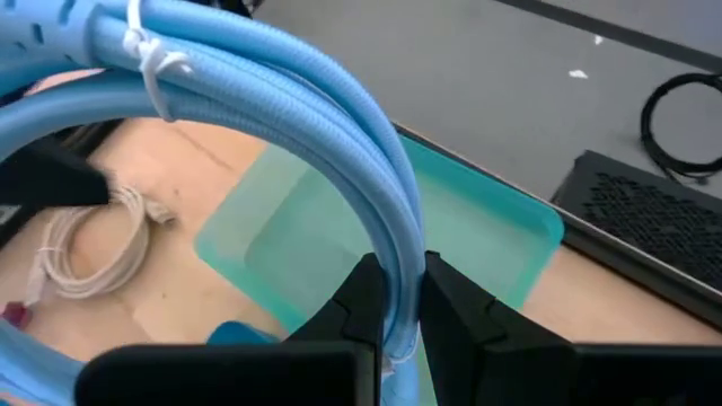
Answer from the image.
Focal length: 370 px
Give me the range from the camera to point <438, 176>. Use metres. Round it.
Roughly 0.36 meters
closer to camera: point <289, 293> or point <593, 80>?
Point <289, 293>
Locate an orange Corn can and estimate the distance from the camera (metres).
Can't see any orange Corn can
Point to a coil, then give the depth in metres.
<337, 124>, 0.07 meters
